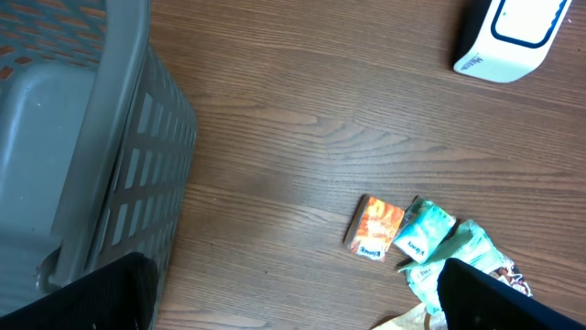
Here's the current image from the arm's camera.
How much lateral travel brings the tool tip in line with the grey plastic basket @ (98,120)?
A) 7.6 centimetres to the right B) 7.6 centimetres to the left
B
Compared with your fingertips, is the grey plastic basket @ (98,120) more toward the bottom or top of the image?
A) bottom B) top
B
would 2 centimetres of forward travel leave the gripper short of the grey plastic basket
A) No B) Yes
B
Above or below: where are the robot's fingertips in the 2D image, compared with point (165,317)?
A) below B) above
B
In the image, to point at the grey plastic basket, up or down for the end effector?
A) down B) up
B
